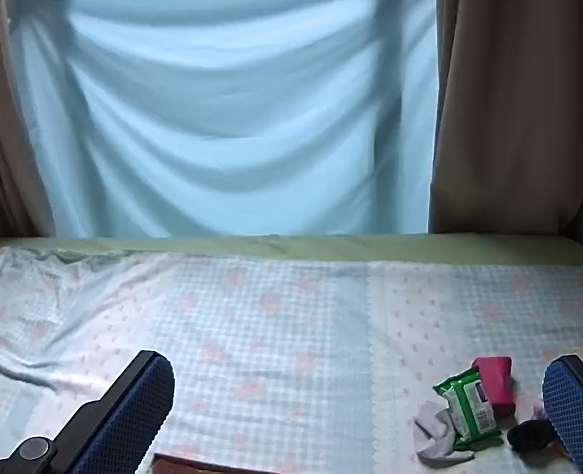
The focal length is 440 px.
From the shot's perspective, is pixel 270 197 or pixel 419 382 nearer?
pixel 419 382

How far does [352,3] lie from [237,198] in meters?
0.635

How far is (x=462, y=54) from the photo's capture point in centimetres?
78.4

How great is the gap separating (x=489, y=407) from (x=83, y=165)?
4.299 feet

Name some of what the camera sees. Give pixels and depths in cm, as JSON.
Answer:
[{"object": "bed sheet", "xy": [290, 323], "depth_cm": 82.0}]

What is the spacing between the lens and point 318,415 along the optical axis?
0.644 m

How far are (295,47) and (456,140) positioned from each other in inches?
18.27

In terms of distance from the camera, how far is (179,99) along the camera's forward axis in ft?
3.759

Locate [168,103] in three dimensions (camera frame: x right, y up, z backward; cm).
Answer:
(-35.2, 36.7, -115.6)

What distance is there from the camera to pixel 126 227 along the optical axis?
1407 millimetres

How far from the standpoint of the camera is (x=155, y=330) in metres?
0.836

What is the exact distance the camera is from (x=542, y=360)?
0.654 metres

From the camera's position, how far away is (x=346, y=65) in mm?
1041

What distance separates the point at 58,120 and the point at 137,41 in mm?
389

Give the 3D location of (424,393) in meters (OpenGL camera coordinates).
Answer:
(0.207, -0.253, -0.650)

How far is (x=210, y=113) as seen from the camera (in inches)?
45.49

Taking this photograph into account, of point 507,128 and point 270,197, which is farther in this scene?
point 270,197

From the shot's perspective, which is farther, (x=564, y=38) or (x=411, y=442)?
(x=564, y=38)
